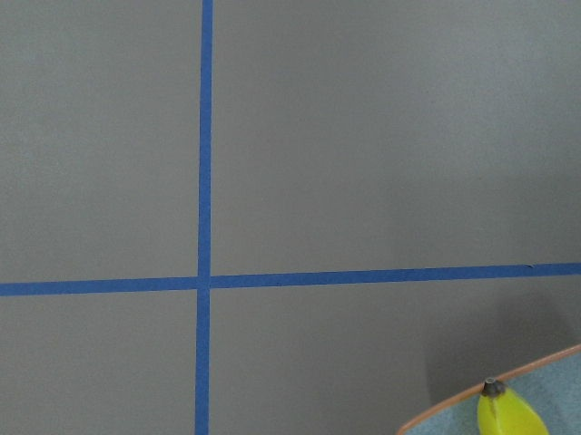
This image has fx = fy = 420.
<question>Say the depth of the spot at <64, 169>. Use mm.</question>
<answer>358 mm</answer>
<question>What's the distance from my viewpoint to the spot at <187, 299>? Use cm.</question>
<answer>33.4 cm</answer>
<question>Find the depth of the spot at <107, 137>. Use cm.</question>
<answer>36.6 cm</answer>
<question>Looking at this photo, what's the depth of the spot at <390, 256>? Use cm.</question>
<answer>34.8 cm</answer>
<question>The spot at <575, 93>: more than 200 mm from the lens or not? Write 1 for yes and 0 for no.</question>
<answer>1</answer>
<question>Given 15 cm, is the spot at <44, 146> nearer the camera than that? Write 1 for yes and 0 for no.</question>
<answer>0</answer>
